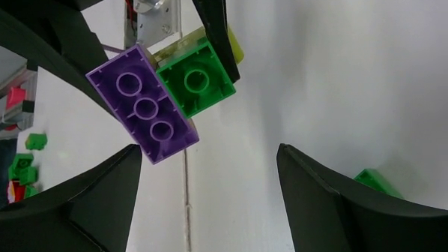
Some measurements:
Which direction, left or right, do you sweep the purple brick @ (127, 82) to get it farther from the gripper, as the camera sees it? Left
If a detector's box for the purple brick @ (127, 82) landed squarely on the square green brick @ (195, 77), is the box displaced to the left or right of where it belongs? Right
